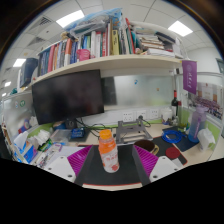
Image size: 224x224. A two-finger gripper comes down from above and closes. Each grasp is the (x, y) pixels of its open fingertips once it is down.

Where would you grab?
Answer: [[98, 138], [117, 142]]

